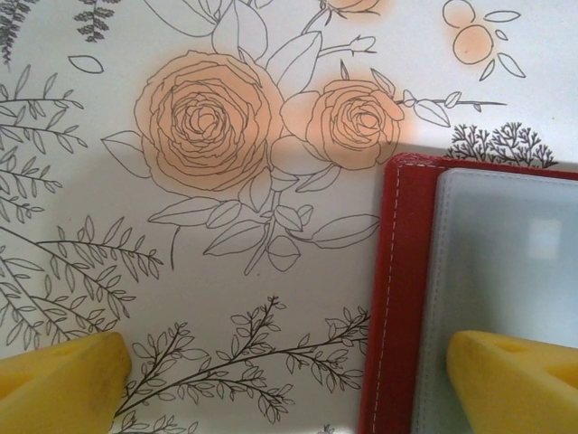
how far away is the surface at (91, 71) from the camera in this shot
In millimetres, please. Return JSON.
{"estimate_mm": 94}
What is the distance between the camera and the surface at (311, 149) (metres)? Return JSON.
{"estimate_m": 0.099}
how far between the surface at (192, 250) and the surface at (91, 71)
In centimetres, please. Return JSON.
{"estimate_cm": 5.5}
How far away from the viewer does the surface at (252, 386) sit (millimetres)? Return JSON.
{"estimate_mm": 98}
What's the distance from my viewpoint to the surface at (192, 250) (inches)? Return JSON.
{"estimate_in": 3.8}
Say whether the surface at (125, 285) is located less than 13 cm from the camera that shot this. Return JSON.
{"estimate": true}
